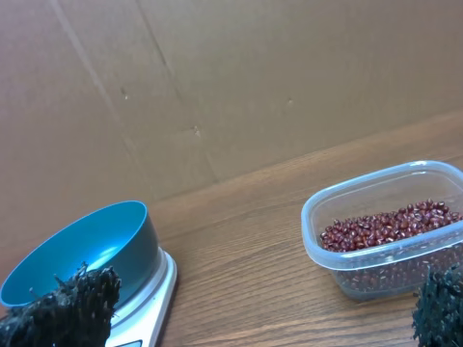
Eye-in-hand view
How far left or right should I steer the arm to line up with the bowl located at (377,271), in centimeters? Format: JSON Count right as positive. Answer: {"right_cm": 8.8}
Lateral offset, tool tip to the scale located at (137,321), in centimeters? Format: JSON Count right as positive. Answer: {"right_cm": -14.7}
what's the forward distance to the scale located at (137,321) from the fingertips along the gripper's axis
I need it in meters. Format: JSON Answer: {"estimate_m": 0.167}
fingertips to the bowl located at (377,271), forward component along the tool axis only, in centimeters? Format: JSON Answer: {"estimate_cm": 13.1}
